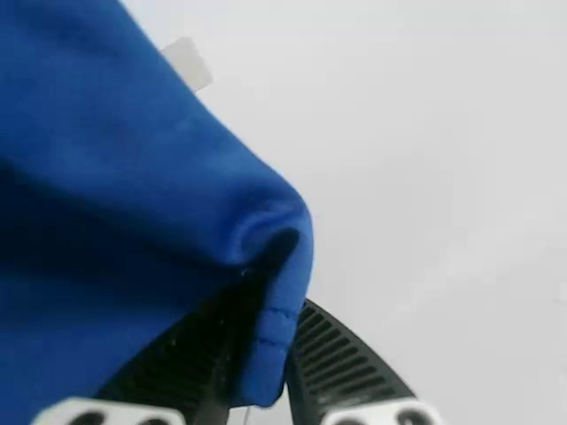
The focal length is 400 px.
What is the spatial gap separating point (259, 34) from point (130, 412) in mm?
544

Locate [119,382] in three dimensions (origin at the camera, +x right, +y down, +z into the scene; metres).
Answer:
(-0.035, 0.034, 0.081)

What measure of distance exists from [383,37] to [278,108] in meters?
0.173

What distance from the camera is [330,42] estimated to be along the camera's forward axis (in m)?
0.546

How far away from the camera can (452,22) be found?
555 mm

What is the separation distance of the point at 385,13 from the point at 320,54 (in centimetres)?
10.6

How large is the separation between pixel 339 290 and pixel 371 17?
380 mm

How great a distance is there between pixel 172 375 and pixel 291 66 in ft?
1.689

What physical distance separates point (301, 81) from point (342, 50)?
6.9 cm

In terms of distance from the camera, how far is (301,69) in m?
0.544

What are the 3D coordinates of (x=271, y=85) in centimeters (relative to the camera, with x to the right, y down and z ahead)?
(-2.8, -17.3, 54.2)

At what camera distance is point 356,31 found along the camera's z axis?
547 millimetres

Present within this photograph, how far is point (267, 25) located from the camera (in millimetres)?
541

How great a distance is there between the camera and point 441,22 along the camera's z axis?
0.554 m

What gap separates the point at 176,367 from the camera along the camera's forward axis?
8.8 cm

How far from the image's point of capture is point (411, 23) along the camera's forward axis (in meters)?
0.551

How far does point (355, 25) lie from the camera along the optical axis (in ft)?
1.795

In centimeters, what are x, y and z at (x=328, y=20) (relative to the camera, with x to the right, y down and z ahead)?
(4.9, -26.1, 54.5)
